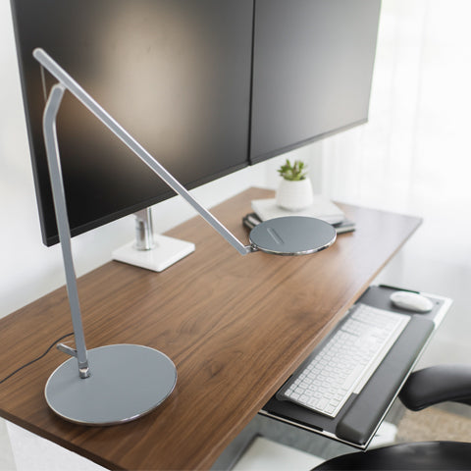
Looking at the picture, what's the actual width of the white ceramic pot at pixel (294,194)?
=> 9.2cm
